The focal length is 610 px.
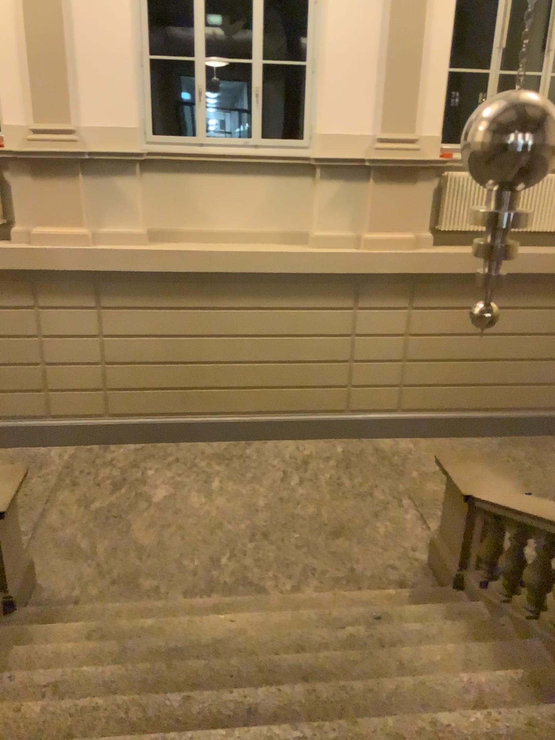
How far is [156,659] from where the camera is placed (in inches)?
129

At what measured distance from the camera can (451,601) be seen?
412 cm

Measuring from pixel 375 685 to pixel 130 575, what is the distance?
2.40 meters

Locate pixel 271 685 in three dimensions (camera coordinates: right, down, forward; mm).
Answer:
(-22, 1564, 2959)

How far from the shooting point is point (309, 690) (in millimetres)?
2885

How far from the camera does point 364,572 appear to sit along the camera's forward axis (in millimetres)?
4762

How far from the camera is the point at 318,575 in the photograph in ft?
15.4

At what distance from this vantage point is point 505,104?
11.7 ft

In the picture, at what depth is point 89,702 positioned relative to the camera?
111 inches

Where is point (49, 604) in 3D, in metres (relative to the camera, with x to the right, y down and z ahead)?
(-1.53, 1.64, 4.13)

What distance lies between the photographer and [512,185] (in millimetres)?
3797

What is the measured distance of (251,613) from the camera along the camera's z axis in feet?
12.9

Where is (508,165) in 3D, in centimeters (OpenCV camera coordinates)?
(138, -117, 364)

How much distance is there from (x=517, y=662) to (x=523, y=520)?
832 mm
